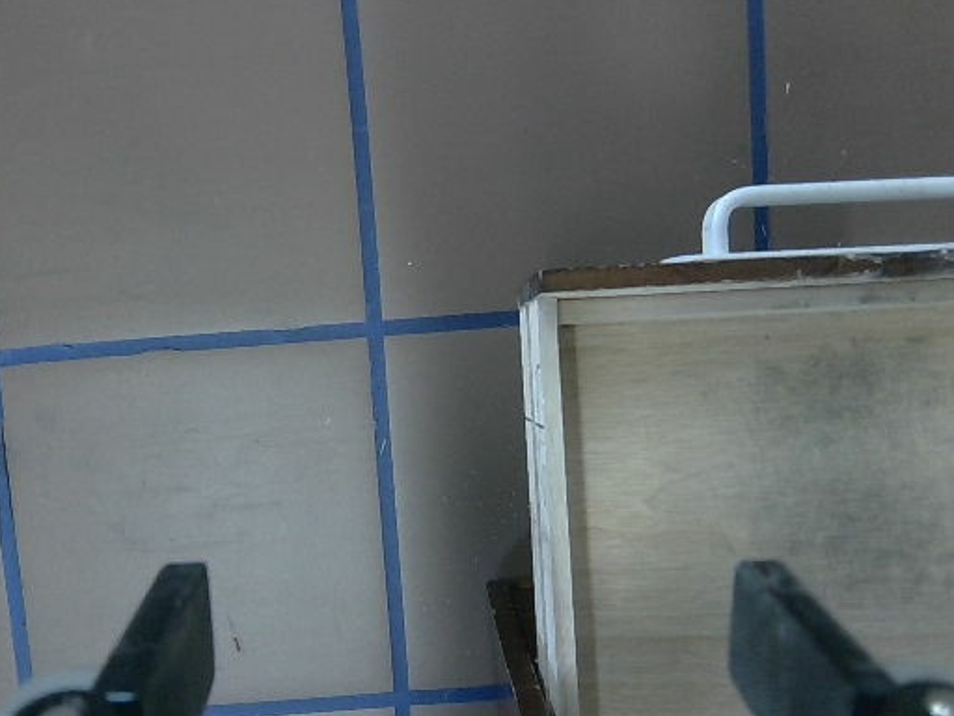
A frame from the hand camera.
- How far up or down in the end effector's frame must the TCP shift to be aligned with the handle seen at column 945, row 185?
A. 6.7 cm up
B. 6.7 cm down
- A
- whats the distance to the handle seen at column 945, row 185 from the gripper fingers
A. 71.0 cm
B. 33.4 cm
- B
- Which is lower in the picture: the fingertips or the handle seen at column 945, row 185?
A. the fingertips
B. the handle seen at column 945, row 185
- A
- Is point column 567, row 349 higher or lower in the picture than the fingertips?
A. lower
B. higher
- B
